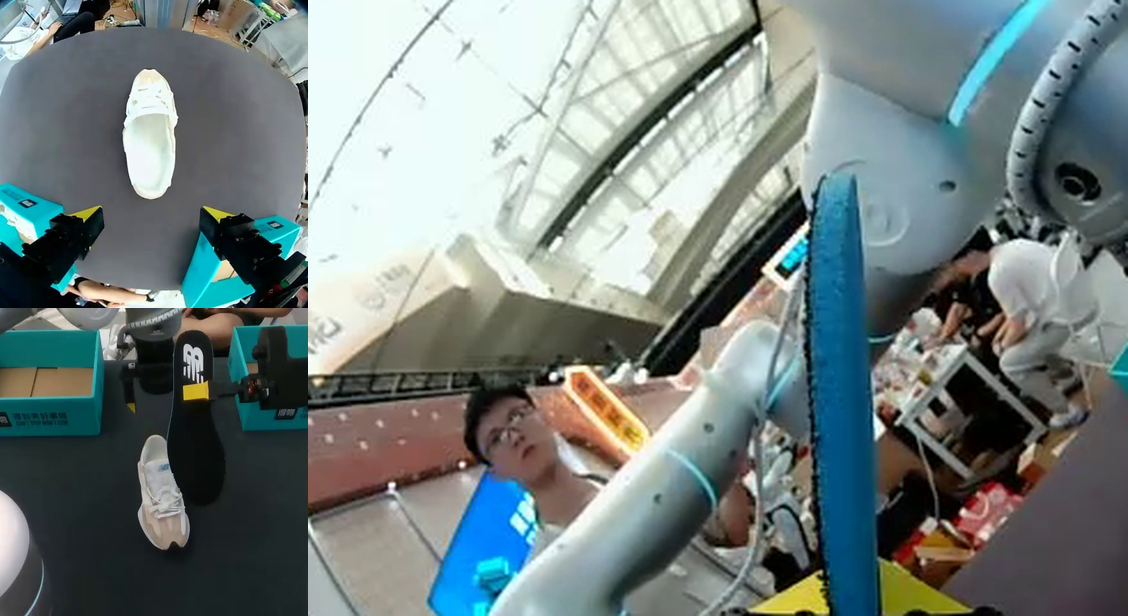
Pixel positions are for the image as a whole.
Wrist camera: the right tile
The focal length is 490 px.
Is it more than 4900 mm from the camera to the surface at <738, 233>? Yes
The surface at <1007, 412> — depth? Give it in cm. About 228.6 cm from the camera.
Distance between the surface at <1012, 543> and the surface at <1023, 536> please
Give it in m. Straight line: 0.027 m.
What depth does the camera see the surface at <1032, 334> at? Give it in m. Close to 2.019 m.
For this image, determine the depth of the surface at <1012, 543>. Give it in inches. It's about 26.2 in away.
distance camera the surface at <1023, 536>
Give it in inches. The depth is 25.7 in.
